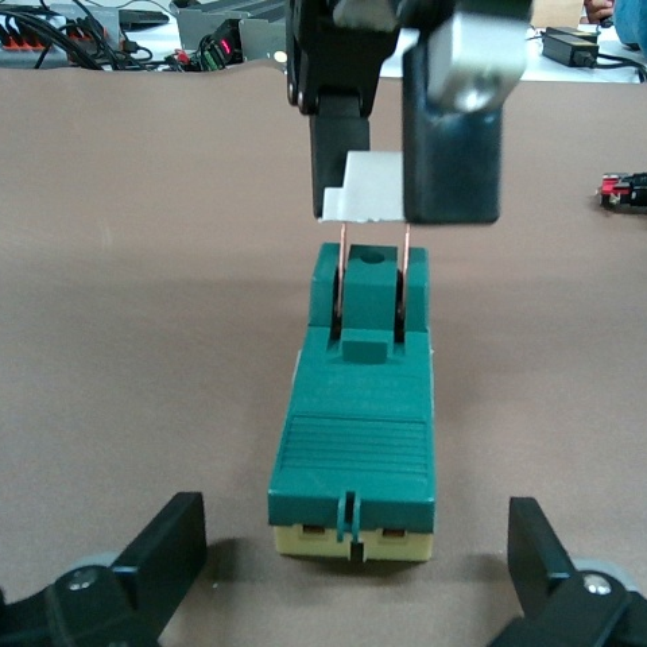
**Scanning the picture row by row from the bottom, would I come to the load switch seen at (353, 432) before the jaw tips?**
No.

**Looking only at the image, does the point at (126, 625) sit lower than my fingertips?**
Yes.

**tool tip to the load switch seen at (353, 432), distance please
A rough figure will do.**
It's 38 millimetres.

